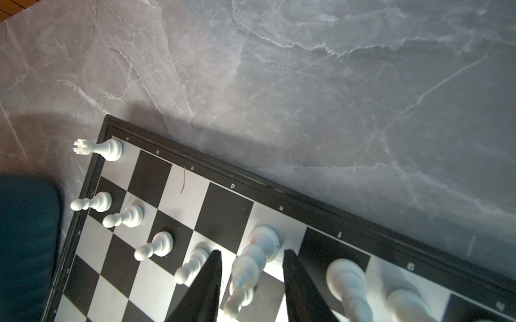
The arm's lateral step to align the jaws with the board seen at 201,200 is 4 centimeters left.
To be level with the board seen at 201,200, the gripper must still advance 4 centimeters.
